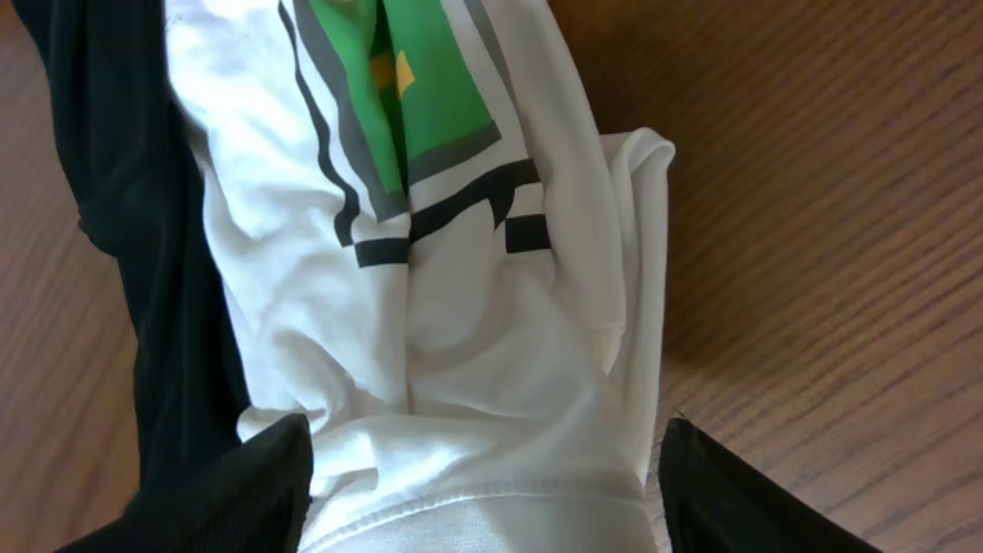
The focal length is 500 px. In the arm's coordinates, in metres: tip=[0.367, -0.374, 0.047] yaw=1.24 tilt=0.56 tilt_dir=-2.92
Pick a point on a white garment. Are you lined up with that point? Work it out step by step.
White garment: at (463, 361)
Spot straight below the gripper: (507, 436)
Error right in the image ≈ -0.014 m
Error up in the image ≈ 0.015 m
Image right, in the arm's axes = (cos(yaw), sin(yaw)) = (cos(1.24), sin(1.24)) = (0.325, 0.946)
Image up, in the arm's axes = (-sin(yaw), cos(yaw)) = (-0.946, 0.325)
Move = error right × image right + error up × image up = -0.014 × (0.325, 0.946) + 0.015 × (-0.946, 0.325) = (-0.019, -0.008) m
New position = tip + move = (0.367, -0.374) + (-0.019, -0.008) = (0.348, -0.382) m
Length of the move = √((-0.019)² + (-0.008)²) = 0.021 m
Lined up (within 0.02 m)? 0.021 ≥ 0.02, so no
